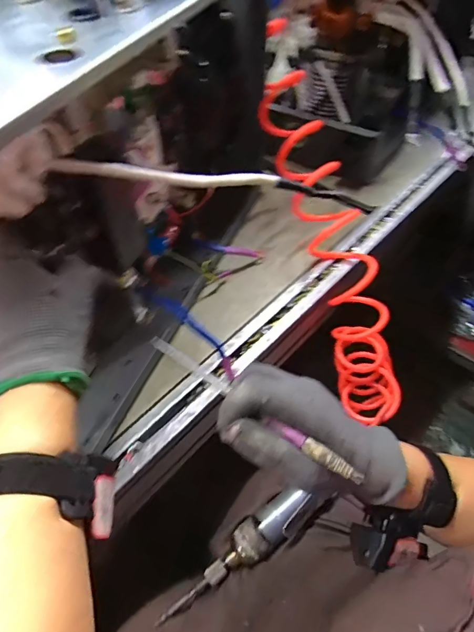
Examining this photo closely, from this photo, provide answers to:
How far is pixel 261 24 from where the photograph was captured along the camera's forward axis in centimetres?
49.2

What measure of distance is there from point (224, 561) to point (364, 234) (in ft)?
1.50

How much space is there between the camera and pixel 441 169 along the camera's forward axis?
70.1 cm

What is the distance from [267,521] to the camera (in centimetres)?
46.4

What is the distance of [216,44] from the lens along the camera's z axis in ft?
1.68

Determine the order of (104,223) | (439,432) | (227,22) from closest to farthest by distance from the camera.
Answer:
(104,223) → (227,22) → (439,432)

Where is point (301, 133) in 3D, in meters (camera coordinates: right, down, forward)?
(0.088, -0.248, 0.563)

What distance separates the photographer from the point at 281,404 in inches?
10.63

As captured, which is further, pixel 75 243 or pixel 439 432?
pixel 439 432

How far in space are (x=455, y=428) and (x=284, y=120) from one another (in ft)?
3.04

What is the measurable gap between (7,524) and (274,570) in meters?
0.33

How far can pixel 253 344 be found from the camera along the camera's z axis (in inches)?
18.97

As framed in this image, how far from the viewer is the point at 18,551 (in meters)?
0.19

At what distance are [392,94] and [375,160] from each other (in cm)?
15.1

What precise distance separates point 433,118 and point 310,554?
0.64m

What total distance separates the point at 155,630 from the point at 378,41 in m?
0.85

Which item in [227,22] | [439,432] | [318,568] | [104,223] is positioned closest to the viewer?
[104,223]

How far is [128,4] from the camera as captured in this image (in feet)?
1.05

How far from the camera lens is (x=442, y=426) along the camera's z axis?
1.13 m

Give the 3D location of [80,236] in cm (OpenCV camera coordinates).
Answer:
(-14.1, -7.2, 37.3)

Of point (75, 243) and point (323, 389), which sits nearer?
point (323, 389)

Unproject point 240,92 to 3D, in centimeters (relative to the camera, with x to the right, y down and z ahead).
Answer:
(0.4, -29.2, 54.1)

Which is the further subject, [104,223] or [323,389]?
[104,223]
